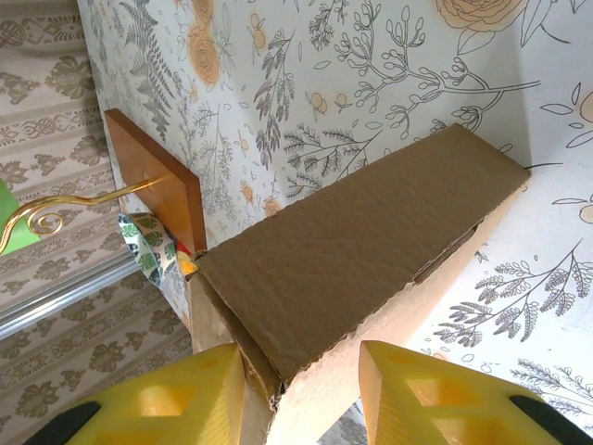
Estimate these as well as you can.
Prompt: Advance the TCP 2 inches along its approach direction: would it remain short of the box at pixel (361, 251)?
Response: No.

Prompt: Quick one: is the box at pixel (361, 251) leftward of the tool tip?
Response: No.

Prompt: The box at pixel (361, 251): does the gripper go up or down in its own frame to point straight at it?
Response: Up.

